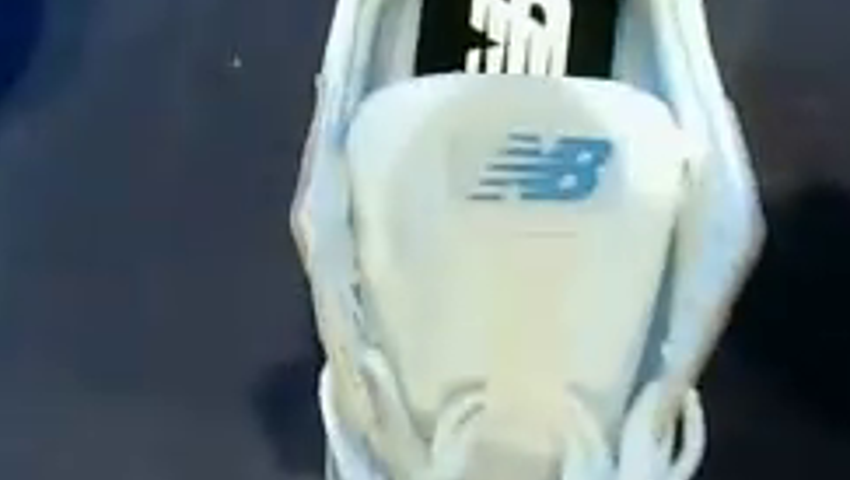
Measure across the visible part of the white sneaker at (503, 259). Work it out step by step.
Physical span ≈ 9.1 cm
Opposite edges: (295, 219), (728, 303)
Span in pixels = √((728 − 295)² + (303 − 219)²) = 441 px
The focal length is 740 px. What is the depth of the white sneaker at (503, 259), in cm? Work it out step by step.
Depth = focal length × physical span ÷ span in pixels = 740 × 9.1 ÷ 441 = 15.3 cm
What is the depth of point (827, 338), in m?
0.238
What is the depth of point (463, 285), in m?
0.151
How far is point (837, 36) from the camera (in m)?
0.228
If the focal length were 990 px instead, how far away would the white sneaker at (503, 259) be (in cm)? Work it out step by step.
Depth = focal length × physical span ÷ span in pixels = 990 × 9.1 ÷ 441 = 20.4 cm
